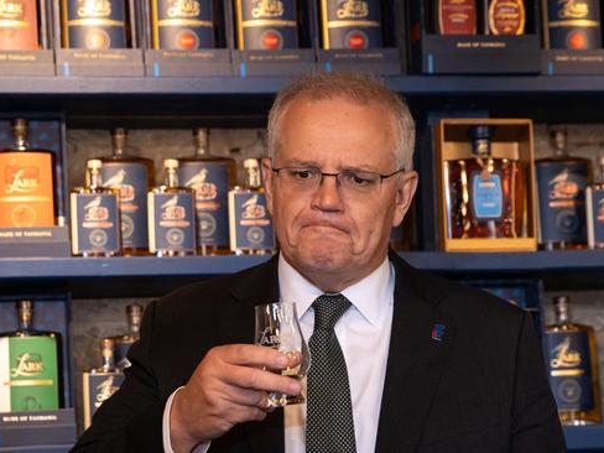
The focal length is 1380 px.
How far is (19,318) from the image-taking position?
2.85 m

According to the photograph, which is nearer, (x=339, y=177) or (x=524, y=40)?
(x=339, y=177)

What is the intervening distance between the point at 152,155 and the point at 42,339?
0.55 metres

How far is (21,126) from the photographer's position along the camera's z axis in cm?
285

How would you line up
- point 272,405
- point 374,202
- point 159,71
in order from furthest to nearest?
point 159,71
point 374,202
point 272,405

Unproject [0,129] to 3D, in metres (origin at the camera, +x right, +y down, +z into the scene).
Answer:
(-0.63, -0.20, 2.89)

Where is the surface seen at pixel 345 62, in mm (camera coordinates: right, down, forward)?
(90, -337, 2840)

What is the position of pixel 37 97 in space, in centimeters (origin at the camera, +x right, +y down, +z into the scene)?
(-53, -26, 280)

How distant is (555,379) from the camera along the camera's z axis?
2.98 m

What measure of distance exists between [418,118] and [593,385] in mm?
705

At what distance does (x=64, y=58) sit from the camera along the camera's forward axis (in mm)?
2778

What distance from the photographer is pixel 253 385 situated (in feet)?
5.21

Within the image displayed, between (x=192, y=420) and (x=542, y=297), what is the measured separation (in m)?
1.38

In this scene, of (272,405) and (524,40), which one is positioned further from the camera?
(524,40)

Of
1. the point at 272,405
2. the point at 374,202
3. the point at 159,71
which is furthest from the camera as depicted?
the point at 159,71

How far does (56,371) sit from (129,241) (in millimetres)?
301

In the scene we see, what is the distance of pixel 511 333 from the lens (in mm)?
1997

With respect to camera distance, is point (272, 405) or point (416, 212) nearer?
point (272, 405)

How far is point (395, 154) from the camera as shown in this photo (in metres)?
1.97

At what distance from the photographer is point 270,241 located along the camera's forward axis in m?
2.85

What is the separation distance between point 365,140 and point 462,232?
990mm

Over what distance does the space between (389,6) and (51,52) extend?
719 millimetres

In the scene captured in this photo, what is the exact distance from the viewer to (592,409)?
3007mm
